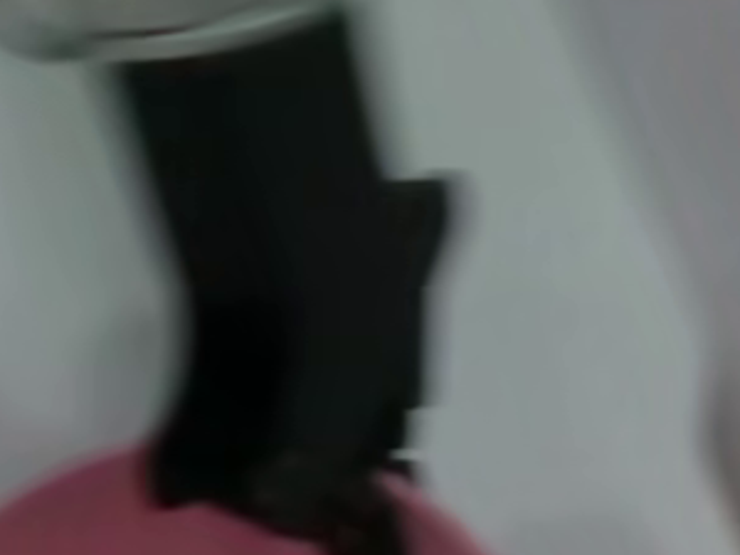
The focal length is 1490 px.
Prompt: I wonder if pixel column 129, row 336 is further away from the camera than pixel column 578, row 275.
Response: no

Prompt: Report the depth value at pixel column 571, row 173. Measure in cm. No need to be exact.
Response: 55

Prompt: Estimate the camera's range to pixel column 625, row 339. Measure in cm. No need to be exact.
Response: 51

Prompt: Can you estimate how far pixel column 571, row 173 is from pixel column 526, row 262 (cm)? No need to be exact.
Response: 5

